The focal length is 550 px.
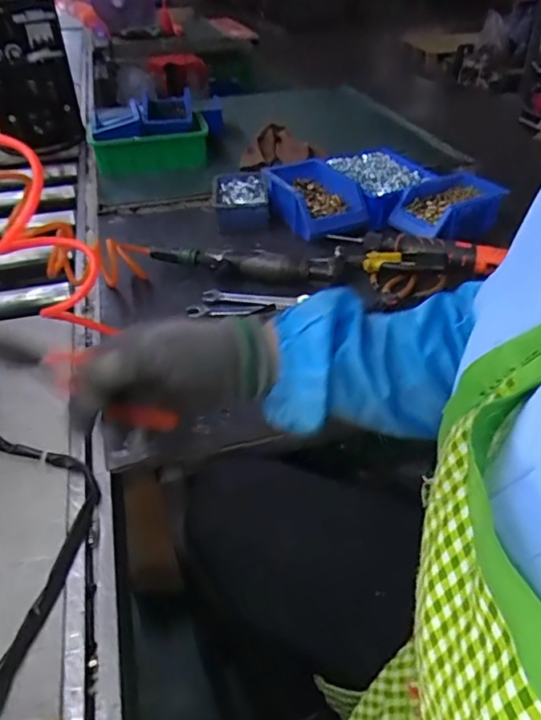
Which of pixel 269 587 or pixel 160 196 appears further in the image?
pixel 160 196

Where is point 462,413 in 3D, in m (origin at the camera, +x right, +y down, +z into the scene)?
(0.102, 0.028, 0.291)

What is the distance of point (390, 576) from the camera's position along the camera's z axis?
0.54m

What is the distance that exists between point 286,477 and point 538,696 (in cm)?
37.9

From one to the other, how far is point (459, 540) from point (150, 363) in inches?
9.03

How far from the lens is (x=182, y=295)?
30.67 inches

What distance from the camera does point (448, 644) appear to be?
0.23 meters

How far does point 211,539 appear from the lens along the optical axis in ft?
1.72

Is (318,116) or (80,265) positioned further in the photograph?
(318,116)

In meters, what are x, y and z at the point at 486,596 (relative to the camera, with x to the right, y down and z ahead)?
(0.076, 0.084, 0.193)

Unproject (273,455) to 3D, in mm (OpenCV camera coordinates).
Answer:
(3, 95, 548)

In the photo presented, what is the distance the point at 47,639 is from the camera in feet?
1.37

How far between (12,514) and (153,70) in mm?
2600

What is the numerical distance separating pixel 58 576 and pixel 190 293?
0.43 m

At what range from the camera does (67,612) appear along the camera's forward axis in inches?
16.84

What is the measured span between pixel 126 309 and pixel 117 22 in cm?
209.4

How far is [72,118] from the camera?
54.64 inches

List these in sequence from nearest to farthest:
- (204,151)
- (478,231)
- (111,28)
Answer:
(478,231) < (204,151) < (111,28)

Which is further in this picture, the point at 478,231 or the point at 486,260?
the point at 478,231

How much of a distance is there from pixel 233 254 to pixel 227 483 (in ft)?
1.26

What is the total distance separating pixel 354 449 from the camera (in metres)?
0.54

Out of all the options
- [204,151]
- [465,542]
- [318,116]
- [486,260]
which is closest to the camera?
[465,542]

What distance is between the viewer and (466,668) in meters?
0.21
